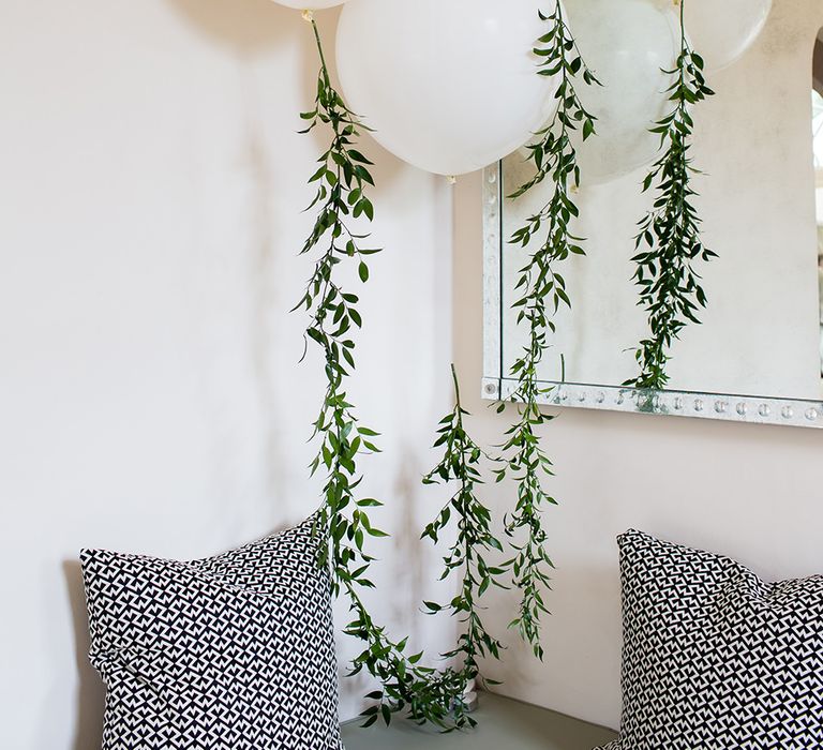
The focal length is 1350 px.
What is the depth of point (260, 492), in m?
2.41
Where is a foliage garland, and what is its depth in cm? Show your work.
Pixel: (348, 430)
Edge pixels: (305, 17), (391, 714)
Apparent size = √((391 − 305)² + (714 − 17)²) = 702 px
Physical size ≈ 124.3 cm
Distance from the camera = focal length × physical size ÷ apparent size = 1350 × 124.3 ÷ 702 = 239.0 cm
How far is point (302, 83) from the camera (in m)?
2.45
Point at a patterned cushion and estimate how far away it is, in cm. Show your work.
Pixel: (217, 648)
Edge pixels: (92, 638), (334, 659)
Apparent size = √((334 − 92)² + (659 − 638)²) = 243 px
Physical size ≈ 38.5 cm
Distance from the camera = focal length × physical size ÷ apparent size = 1350 × 38.5 ÷ 243 = 213.9 cm
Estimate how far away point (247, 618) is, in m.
2.18
